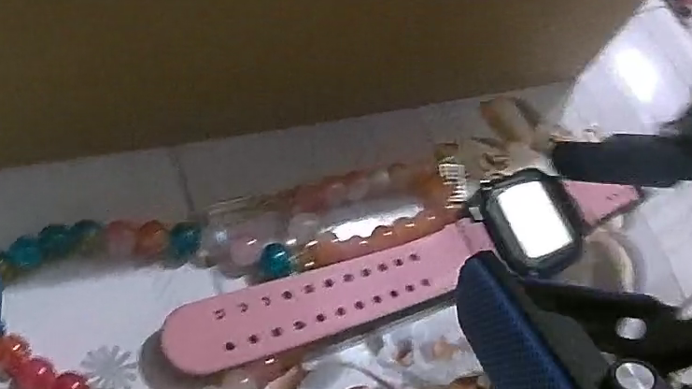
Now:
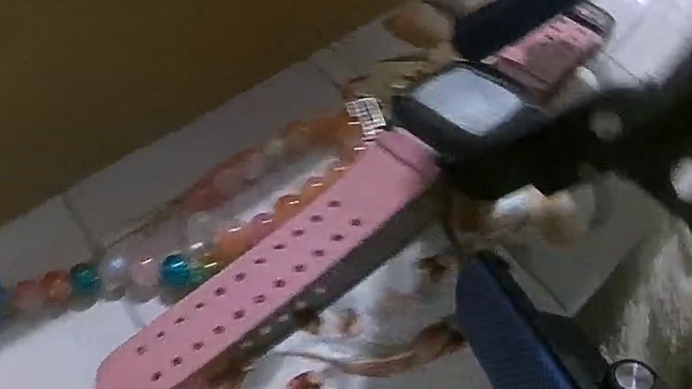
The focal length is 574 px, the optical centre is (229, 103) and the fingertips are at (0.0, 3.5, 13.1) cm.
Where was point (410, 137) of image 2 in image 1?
[483, 233]
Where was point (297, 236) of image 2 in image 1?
[381, 269]
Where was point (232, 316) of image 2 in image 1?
[313, 317]
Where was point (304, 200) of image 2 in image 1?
[394, 238]
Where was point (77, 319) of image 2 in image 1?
[162, 275]
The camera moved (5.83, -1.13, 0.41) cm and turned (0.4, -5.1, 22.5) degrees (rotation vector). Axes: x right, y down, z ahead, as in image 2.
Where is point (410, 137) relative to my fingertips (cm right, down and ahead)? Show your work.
Match in image 1: (483, 233)
Lens distortion: too large to triangulate
Estimated depth ≈ 15.7 cm
Right of the camera ≈ 5.1 cm
Down from the camera ≈ 1.0 cm
Offset = (right, down, depth) - fingertips = (5.1, 1.0, 15.7) - (0.0, 3.5, 13.1) = (5.1, -2.5, 2.6) cm
Is that point where the fingertips would close? no
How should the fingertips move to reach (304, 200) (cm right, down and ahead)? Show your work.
Match in image 1: (394, 238)
Lens distortion: small
Without the rotation = (394, 238) rotated by (-0.4, 5.1, -22.5) degrees = (492, 161)
Disparity in x = 492 - 304 = 188 px
Pixels from centre = 492 - 229 = 263 px
Depth = (focal length * move right - pixels from centre * move ahead) / disparity = (574 * 5.83 - 263 * 0.41) / 188 = (3346.42 - 107.83) / 188 = 3238.59 / 188 = 17.2 cm
Right of the camera = (x - centre x) * depth / focal length = (304 - 229) * 17.2 / 574 = 2.2 cm
Down from the camera = (y - centre y) * depth / focal length = (200 - 103) * 17.2 / 574 = 2.9 cm
Offset = (right, down, depth) - fingertips = (2.2, 2.9, 17.2) - (0.0, 3.5, 13.1) = (2.2, -0.6, 4.1) cm
Is that point where the fingertips would close? no
